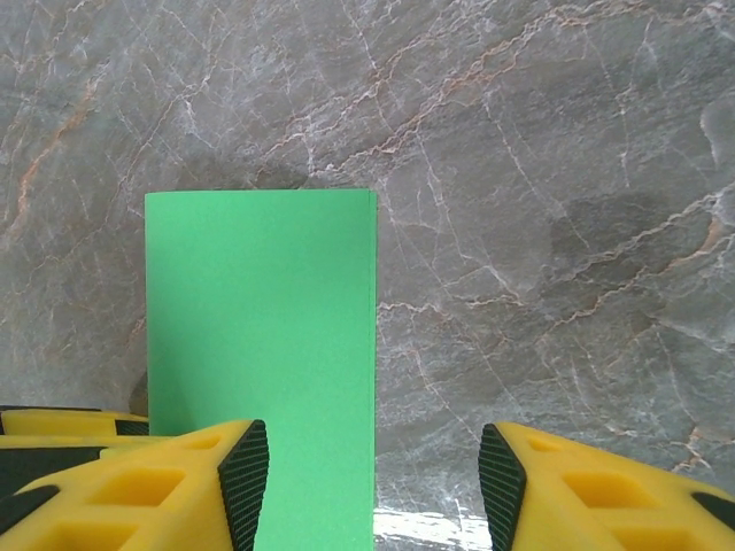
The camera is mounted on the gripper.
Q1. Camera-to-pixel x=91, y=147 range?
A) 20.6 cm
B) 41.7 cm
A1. A) 20.6 cm

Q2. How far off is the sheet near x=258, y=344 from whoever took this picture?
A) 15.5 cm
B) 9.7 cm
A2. A) 15.5 cm

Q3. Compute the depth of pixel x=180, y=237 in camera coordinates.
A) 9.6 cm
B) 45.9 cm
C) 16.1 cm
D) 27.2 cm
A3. C) 16.1 cm

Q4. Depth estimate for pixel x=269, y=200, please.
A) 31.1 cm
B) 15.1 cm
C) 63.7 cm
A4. B) 15.1 cm

